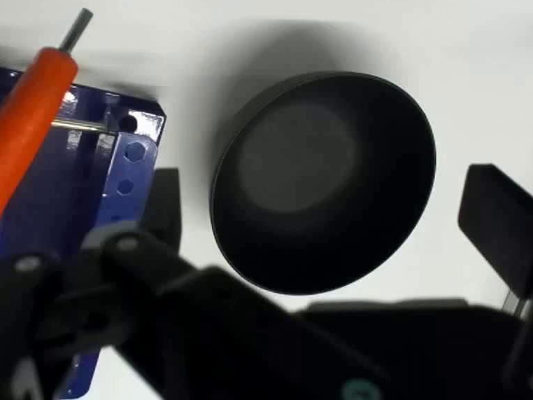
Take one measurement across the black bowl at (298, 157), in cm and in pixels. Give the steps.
Real size ≈ 14.9 cm
Edges: (276, 292), (367, 74)
Size in pixels = √((367 - 276)² + (292 - 74)²) = 236 px
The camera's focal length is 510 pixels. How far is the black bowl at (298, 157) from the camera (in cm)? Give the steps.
Distance = focal length · real size / size in pixels = 510 · 14.9 / 236 = 32.2 cm
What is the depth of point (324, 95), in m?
0.329
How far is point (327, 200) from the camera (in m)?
0.369
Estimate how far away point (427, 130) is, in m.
0.312
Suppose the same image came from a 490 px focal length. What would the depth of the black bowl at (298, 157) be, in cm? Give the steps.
Distance = focal length · real size / size in pixels = 490 · 14.9 / 236 = 30.9 cm
